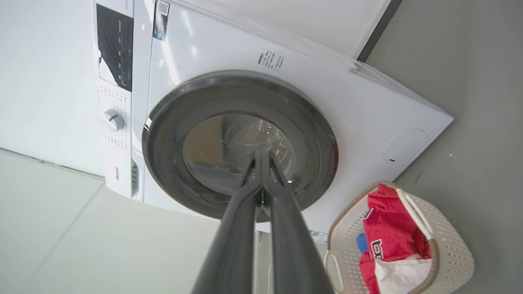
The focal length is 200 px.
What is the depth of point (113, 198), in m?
1.098
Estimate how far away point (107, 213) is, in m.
1.012
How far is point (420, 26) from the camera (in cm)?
68.7
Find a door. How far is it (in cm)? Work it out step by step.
Pixel: (315, 134)
Edge pixels: (144, 155), (332, 133)
Apparent span = √((332 - 144)² + (155 - 133)²) = 189 px
Real span ≈ 44.6 cm
Distance = focal length · real span / apparent span = 200 · 44.6 / 189 = 47.2 cm
